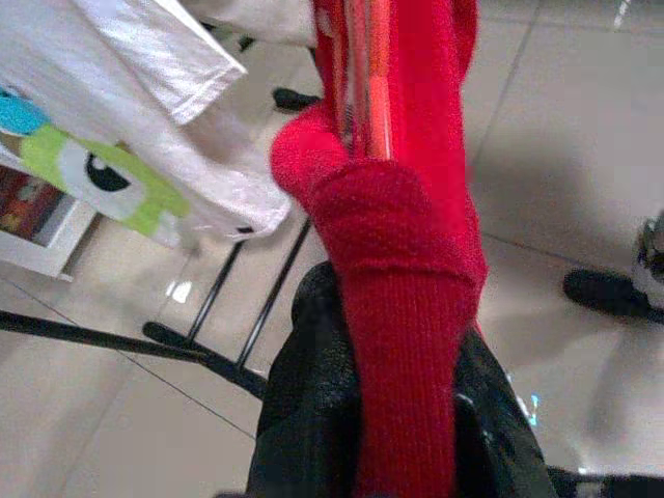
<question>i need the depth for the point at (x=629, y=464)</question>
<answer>It's about 64.3 cm away.</answer>
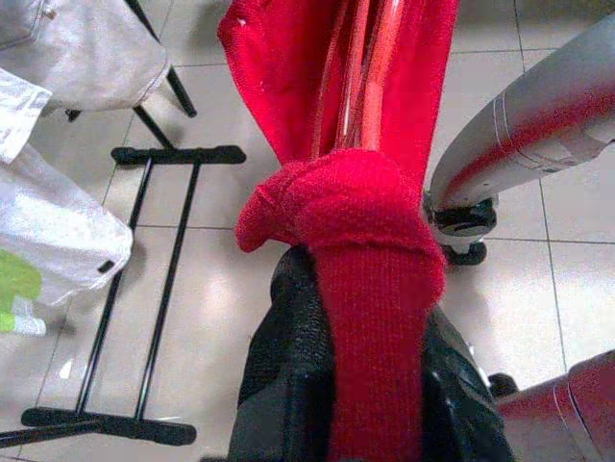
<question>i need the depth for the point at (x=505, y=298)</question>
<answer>It's about 79.5 cm away.</answer>
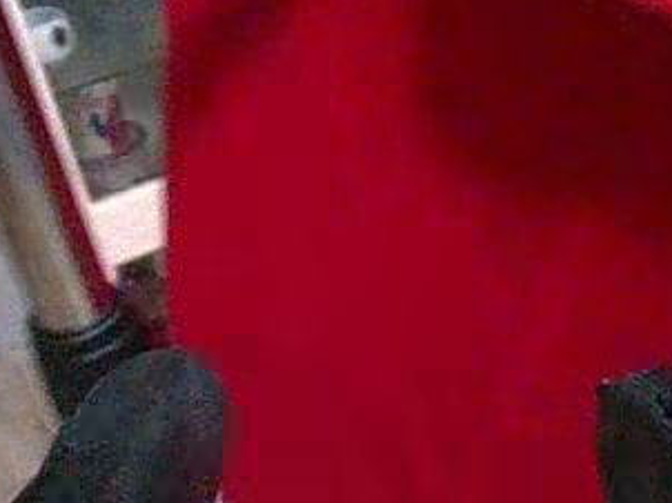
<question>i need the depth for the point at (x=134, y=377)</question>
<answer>It's about 9.3 cm away.</answer>
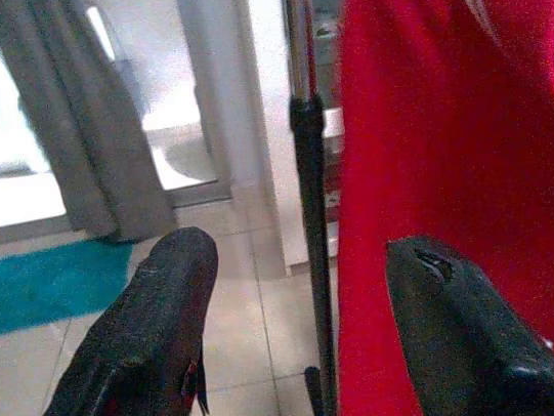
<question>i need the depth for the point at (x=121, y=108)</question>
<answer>It's about 104.0 cm away.</answer>
